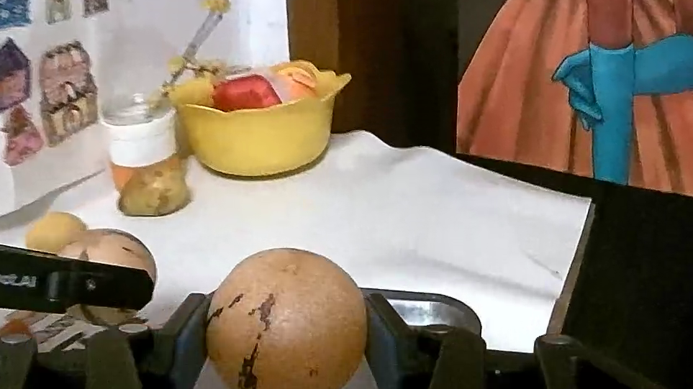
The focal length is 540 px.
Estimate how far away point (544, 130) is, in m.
0.792
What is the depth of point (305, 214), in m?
0.545
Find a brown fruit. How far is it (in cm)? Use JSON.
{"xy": [286, 316], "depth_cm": 11.7}
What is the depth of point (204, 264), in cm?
47.0
